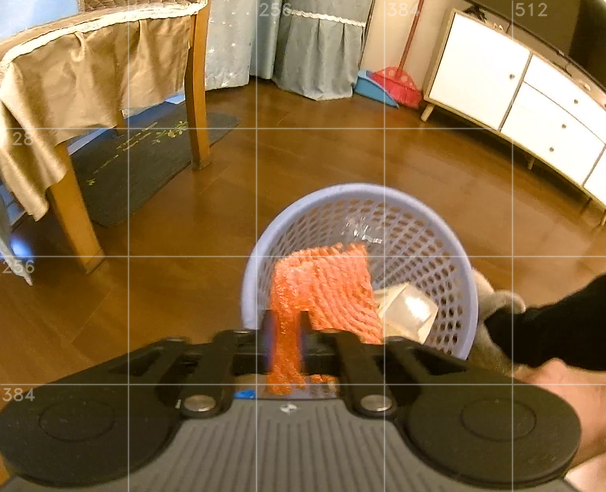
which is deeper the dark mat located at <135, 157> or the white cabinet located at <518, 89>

the white cabinet

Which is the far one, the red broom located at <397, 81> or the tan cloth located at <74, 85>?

the red broom

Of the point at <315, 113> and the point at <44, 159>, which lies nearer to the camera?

the point at <44, 159>

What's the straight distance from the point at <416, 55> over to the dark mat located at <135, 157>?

129.4 cm

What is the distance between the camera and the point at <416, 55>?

115.6 cm

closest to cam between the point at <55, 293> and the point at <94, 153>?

the point at <55, 293>

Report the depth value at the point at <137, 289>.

45.2 cm

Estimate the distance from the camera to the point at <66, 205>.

34.0 cm

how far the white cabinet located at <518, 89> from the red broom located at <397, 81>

58.9 cm

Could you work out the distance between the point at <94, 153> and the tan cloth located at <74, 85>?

52.8 cm

